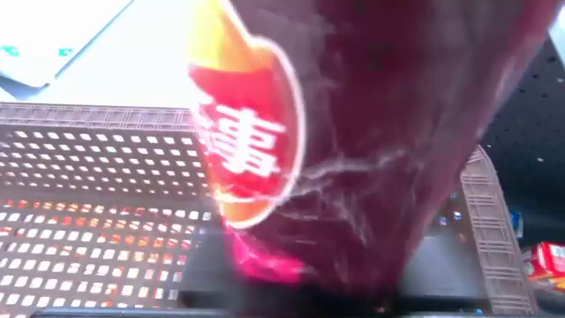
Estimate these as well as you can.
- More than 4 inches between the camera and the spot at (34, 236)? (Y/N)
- Y
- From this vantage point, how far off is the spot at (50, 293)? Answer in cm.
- It's 19.3 centimetres away.
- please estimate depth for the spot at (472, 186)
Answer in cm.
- Around 13.8 centimetres.
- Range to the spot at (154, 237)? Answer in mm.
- 209 millimetres from the camera.
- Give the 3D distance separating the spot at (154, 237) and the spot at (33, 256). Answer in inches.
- Around 3.5 inches, point to point.
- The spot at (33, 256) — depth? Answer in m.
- Estimated at 0.206 metres.
